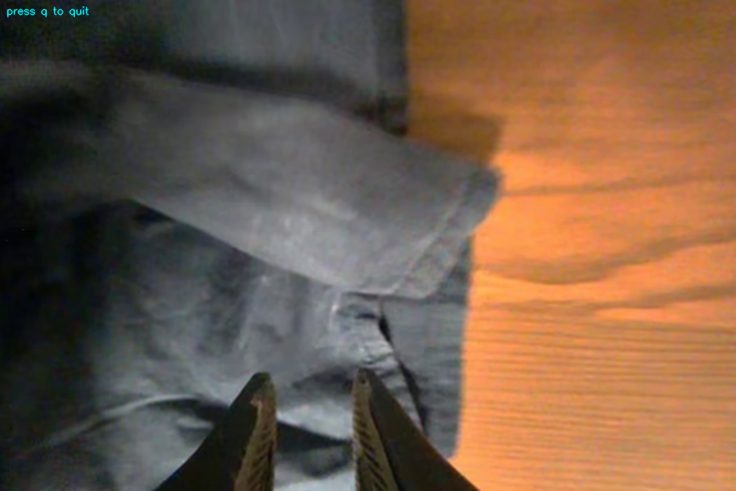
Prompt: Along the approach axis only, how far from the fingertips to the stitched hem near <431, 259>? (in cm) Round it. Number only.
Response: 9

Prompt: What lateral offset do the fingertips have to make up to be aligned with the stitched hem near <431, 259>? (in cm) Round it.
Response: right by 5

